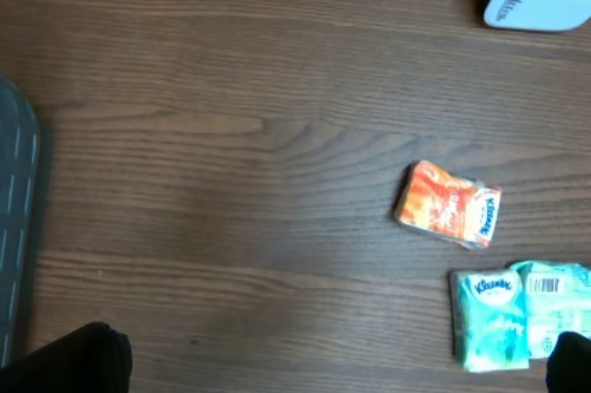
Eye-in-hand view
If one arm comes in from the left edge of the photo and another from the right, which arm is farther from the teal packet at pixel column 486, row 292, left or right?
Left

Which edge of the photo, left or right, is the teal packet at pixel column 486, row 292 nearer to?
Right

